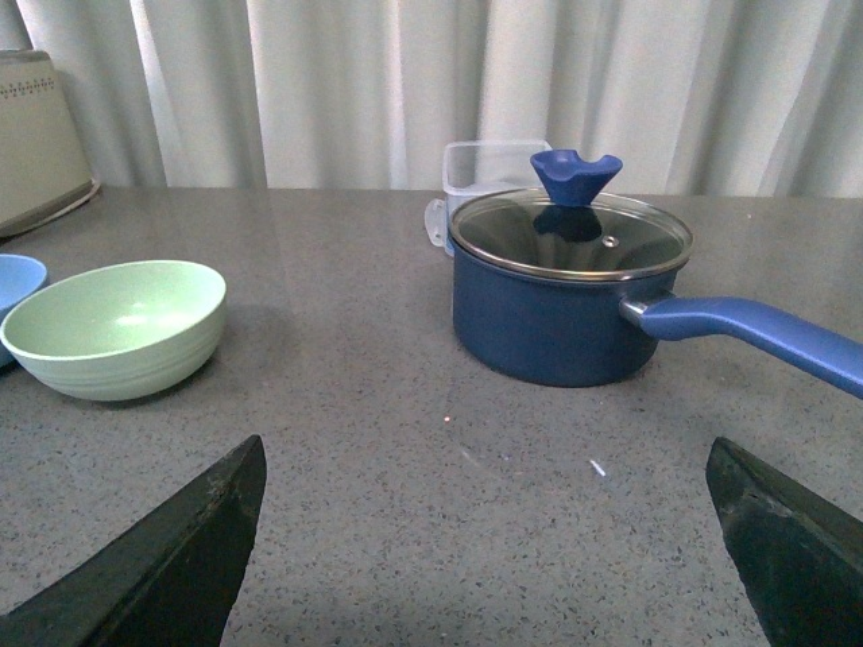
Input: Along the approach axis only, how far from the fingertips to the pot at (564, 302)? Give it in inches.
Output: approx. 8.7 inches
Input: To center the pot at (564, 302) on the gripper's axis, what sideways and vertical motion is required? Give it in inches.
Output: right by 2.9 inches, down by 3.2 inches
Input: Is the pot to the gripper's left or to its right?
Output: right
